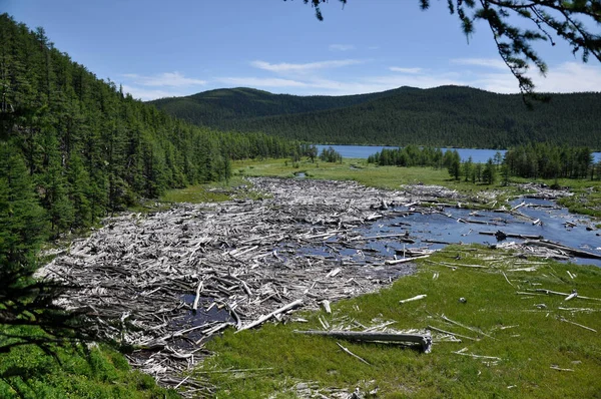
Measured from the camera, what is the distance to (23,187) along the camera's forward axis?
29078mm

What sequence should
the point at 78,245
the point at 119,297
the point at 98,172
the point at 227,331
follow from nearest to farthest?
the point at 227,331 → the point at 119,297 → the point at 78,245 → the point at 98,172

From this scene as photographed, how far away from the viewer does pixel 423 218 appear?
170ft

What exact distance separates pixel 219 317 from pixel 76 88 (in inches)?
2931

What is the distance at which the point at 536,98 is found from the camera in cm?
524

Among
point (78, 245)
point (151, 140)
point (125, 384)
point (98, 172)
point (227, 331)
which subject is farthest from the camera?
point (151, 140)

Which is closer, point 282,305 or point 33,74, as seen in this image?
point 282,305

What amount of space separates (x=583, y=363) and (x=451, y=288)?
9.31m

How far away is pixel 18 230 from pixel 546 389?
34775 millimetres

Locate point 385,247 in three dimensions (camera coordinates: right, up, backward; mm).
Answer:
(8482, -4768, -36125)

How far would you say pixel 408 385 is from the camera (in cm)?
1445

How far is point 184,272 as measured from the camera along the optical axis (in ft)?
87.7

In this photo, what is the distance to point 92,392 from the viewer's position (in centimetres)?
1123

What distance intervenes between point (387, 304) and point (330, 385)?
899cm

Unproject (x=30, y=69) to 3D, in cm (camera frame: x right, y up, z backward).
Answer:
(-4128, 1984, -5512)

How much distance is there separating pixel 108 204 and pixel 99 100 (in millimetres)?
37501

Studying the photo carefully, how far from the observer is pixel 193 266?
28.0 meters

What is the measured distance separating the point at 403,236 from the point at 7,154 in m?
36.9

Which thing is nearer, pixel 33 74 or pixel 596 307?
pixel 596 307

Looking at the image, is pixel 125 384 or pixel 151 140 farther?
pixel 151 140

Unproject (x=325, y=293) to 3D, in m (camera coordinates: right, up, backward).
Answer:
(1.62, -6.17, -23.75)

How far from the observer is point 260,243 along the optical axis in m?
35.1

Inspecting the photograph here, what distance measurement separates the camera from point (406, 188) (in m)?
79.4
